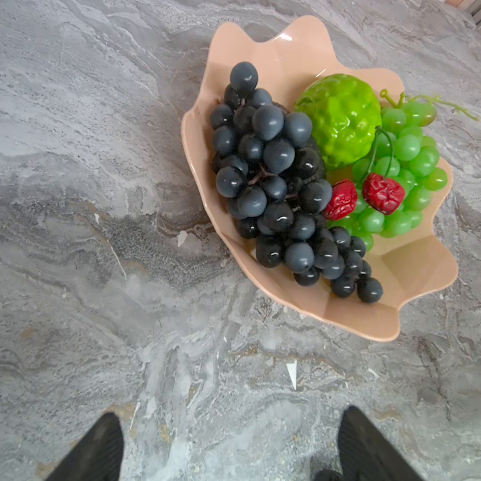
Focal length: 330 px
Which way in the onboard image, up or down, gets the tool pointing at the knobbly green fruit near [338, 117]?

up

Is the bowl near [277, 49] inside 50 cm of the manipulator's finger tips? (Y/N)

Y

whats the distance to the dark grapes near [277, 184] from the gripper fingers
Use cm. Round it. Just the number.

14

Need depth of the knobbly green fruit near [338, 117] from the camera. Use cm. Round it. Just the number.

25

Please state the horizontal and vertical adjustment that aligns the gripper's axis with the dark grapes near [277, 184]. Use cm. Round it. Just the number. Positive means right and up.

(3, 3)

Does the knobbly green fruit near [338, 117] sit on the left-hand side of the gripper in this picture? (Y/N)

N

